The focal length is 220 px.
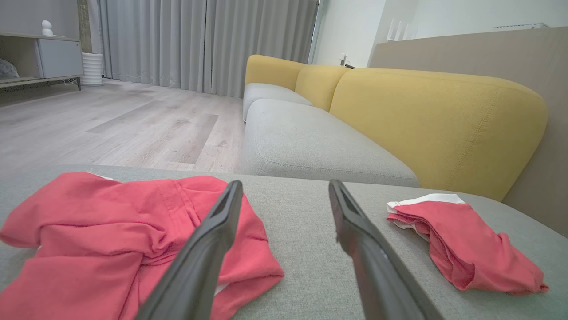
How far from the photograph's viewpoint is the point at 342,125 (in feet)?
3.649

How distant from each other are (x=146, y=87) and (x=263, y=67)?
5.441ft

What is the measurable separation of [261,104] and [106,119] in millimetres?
1203

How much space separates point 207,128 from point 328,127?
1186 mm

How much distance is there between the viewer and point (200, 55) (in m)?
3.121

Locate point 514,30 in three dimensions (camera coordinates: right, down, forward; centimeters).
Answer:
(88.7, -53.7, 77.6)

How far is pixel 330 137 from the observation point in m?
0.791

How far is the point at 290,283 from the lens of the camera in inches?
8.03

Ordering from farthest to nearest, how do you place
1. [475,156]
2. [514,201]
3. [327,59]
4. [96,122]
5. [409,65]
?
1. [327,59]
2. [96,122]
3. [409,65]
4. [514,201]
5. [475,156]

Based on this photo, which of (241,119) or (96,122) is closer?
(96,122)

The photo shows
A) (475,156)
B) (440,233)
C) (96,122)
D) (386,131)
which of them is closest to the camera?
(440,233)

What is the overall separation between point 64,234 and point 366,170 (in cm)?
64.6

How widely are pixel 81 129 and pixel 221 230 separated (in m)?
1.796

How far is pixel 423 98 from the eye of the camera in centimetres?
81.2

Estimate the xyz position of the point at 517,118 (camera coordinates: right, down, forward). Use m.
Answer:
(0.679, -0.151, 0.604)

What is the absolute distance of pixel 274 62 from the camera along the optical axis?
8.497 ft

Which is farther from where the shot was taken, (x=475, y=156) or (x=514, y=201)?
(x=514, y=201)

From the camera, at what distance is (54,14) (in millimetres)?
2003

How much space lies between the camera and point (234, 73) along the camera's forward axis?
10.864ft

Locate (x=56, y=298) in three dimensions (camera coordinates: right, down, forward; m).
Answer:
(-0.149, 0.084, 0.132)

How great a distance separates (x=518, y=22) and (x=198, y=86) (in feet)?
11.218

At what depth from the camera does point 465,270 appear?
0.226m
